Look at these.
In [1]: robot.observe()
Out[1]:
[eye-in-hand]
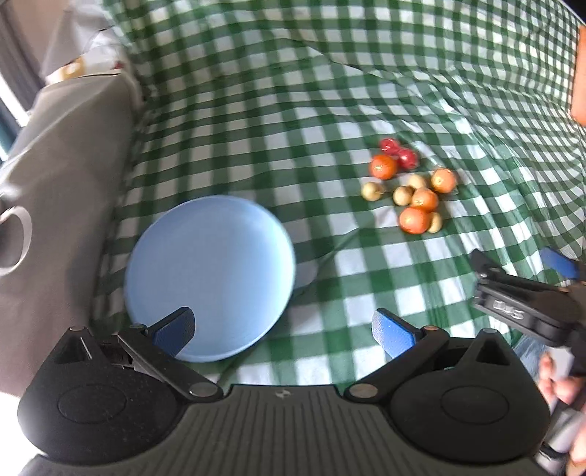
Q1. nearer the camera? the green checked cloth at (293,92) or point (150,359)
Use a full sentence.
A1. Looking at the green checked cloth at (293,92) and point (150,359), what sits nearer the lens is point (150,359).

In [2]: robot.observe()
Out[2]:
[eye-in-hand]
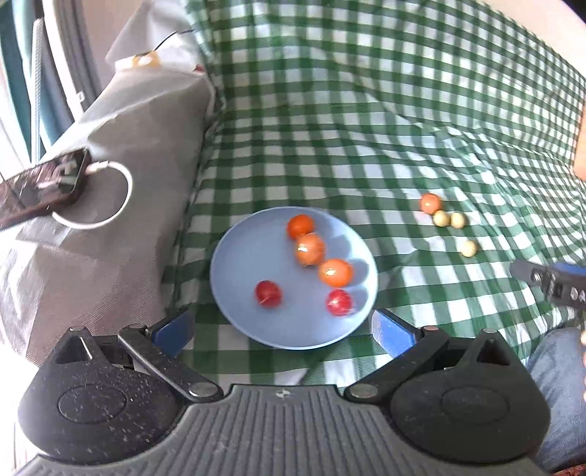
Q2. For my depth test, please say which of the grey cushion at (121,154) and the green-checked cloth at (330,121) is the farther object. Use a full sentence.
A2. Of the two, the grey cushion at (121,154) and the green-checked cloth at (330,121), the farther is the green-checked cloth.

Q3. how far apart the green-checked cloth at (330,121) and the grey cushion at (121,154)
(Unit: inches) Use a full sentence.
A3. As the crow flies, the green-checked cloth at (330,121) to the grey cushion at (121,154) is 17.7 inches.

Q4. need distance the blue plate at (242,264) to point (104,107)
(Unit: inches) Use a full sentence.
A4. distance from the blue plate at (242,264) to point (104,107) is roughly 11.6 inches

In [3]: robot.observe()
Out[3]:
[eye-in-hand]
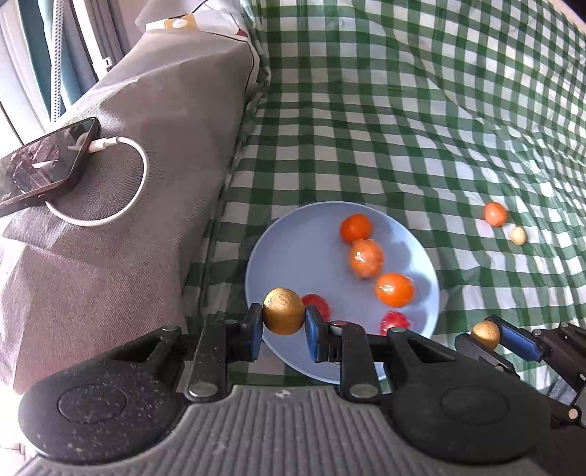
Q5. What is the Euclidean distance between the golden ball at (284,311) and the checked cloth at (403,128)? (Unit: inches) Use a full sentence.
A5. The straight-line distance between the golden ball at (284,311) and the checked cloth at (403,128) is 16.8 inches.

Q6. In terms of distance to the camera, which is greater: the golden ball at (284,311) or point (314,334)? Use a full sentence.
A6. Of the golden ball at (284,311) and point (314,334), the one farther from the camera is the golden ball at (284,311).

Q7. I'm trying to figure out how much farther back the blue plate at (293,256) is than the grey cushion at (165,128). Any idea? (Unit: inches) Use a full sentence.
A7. From the viewpoint, the blue plate at (293,256) is farther than the grey cushion at (165,128) by approximately 2.7 inches.

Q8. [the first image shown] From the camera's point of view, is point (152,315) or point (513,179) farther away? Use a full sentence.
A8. As for point (513,179) and point (152,315), the farther away is point (513,179).

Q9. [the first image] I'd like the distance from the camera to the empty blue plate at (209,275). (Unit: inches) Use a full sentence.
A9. The empty blue plate at (209,275) is at a depth of 11.8 inches.

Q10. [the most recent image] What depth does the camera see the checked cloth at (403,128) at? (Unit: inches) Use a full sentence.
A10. The distance from the camera to the checked cloth at (403,128) is 16.5 inches.

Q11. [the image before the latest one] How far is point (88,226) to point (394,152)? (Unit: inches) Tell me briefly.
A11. The distance of point (88,226) from point (394,152) is about 21.1 inches.

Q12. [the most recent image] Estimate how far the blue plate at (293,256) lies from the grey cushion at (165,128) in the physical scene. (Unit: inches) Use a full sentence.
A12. Measured in 3D, the distance from the grey cushion at (165,128) to the blue plate at (293,256) is 7.0 inches.

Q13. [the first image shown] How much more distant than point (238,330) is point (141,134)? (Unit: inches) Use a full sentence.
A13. Subtracting the depth of point (238,330) from that of point (141,134) gives 6.2 inches.

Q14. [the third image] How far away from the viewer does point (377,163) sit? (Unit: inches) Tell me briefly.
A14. From the lens, point (377,163) is about 14.9 inches away.

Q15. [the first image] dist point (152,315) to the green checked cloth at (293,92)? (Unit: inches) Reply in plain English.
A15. Straight-line distance, point (152,315) to the green checked cloth at (293,92): 17.6 inches.

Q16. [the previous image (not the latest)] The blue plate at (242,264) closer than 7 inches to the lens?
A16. no

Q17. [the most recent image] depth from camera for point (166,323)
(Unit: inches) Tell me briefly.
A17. The distance between the lens and point (166,323) is 6.8 inches.

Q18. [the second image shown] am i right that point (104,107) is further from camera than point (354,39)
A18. no

